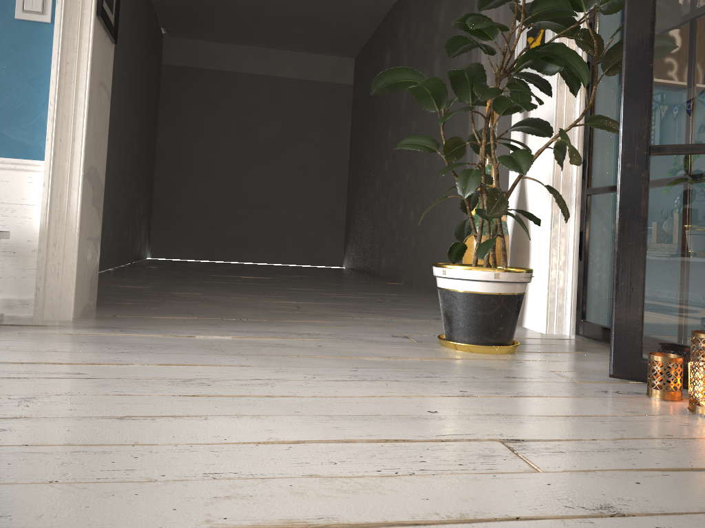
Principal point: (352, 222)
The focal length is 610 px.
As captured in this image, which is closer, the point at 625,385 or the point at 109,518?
the point at 109,518

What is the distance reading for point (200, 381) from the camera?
57.6 inches

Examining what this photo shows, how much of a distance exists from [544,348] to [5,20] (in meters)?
2.37

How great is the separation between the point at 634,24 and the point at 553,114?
985mm

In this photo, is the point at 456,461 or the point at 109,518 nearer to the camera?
the point at 109,518

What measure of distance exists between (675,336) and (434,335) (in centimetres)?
96

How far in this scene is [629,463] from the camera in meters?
1.05

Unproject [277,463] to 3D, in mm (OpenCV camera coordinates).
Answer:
(-117, 378, 952)

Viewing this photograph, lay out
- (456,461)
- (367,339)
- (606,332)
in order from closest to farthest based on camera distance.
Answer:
1. (456,461)
2. (367,339)
3. (606,332)

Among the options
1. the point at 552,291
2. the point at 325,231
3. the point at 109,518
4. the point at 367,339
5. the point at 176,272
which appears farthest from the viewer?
the point at 325,231

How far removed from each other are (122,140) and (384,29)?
3234 mm

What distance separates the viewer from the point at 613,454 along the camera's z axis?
1.09 metres

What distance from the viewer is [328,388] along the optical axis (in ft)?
4.80

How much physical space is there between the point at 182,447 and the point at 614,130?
169 centimetres

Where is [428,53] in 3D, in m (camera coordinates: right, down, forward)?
(0.67, -1.49, 5.37)

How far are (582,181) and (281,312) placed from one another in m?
1.51

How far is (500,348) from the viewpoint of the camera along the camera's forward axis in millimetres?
2071

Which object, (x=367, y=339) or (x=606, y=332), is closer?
(x=367, y=339)

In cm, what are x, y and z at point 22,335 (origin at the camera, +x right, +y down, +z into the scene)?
(-104, 36, 192)

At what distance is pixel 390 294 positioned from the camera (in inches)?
172

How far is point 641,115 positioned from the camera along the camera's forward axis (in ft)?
5.66

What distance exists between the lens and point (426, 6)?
18.1 ft

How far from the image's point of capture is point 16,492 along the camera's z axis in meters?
0.79
